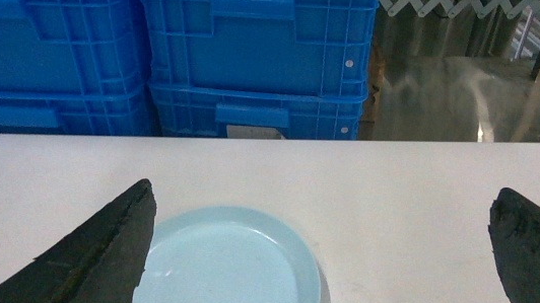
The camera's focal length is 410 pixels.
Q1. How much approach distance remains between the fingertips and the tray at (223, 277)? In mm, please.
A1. 163

